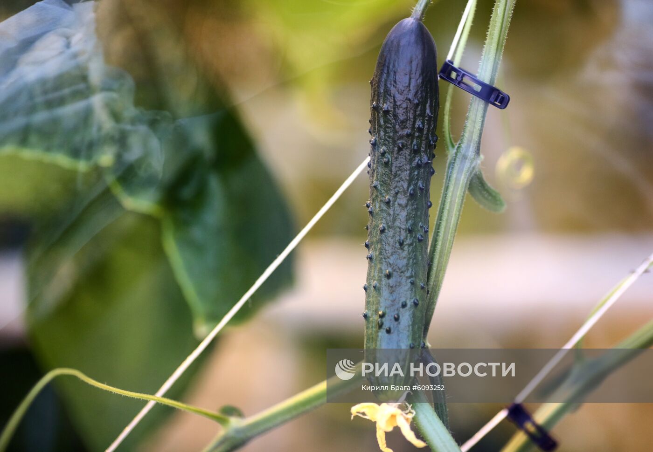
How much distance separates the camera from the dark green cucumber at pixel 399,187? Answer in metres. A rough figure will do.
0.26 m
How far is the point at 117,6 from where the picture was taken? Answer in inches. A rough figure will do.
14 in
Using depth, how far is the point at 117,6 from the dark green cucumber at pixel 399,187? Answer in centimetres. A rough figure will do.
20 cm
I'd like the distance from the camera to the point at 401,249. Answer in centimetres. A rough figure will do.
26 cm
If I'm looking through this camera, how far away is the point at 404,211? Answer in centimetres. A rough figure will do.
26 cm
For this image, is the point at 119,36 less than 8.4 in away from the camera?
no
